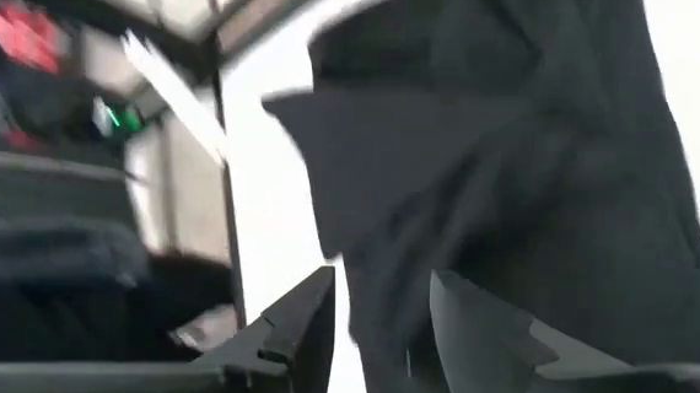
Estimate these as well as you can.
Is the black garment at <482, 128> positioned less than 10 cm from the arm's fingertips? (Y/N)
N
